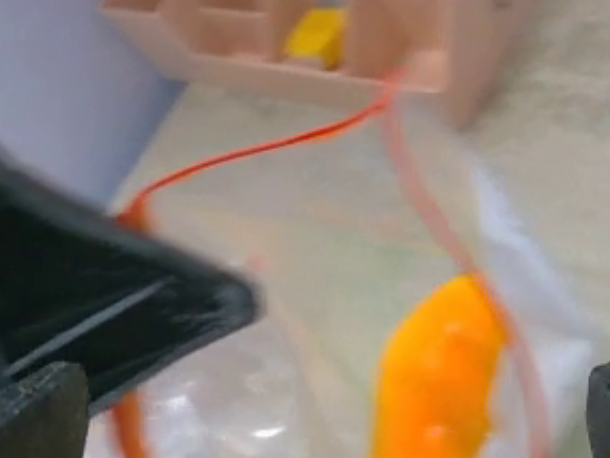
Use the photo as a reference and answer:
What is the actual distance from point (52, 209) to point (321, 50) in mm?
413

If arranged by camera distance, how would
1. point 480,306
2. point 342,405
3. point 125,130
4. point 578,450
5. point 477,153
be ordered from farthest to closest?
point 125,130 > point 477,153 > point 342,405 > point 578,450 > point 480,306

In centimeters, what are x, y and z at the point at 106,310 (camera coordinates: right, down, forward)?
(-5.2, 2.2, 22.5)

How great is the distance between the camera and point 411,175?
1.849 ft

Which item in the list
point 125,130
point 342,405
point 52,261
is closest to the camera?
point 52,261

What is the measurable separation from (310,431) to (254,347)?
8.0 centimetres

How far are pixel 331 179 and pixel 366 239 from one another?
0.065 meters

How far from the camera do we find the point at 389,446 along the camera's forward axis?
0.993 ft

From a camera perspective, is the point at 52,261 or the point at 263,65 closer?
the point at 52,261

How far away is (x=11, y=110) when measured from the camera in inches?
27.01

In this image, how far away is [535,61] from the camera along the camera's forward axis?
55.8cm

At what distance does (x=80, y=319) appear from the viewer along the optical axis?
8.70 inches

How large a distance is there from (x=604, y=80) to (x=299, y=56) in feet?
0.698

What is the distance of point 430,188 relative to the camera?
548 mm

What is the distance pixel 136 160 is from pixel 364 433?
39.2 centimetres

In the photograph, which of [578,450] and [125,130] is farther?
[125,130]

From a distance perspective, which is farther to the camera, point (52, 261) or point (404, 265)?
point (404, 265)

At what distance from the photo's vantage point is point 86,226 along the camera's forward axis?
216 mm

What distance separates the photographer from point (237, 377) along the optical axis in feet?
1.798

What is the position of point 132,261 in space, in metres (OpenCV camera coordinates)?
(-0.046, 0.009, 0.226)

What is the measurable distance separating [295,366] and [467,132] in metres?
0.190

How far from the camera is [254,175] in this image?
644 millimetres

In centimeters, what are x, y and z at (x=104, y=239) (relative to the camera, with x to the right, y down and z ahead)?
(-5.1, 0.3, 22.0)
